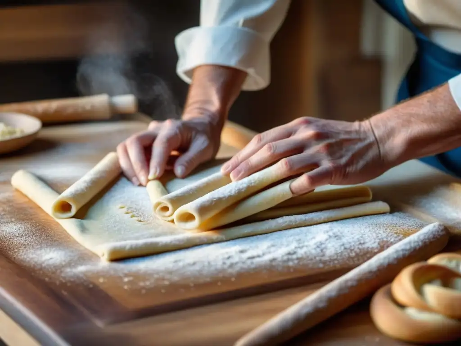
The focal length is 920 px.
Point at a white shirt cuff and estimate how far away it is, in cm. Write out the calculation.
Pixel: (224, 53)
Endpoints: (174, 43), (269, 61)
Size in pixels = sqrt((269 - 174)^2 + (61 - 43)^2) = 97 px
Real size ≈ 15.0 cm
Distance from the camera = focal length * real size / size in pixels = 920 * 15.0 / 97 = 142.3 cm
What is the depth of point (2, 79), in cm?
189.3
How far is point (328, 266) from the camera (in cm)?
103.3
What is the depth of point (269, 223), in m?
1.116
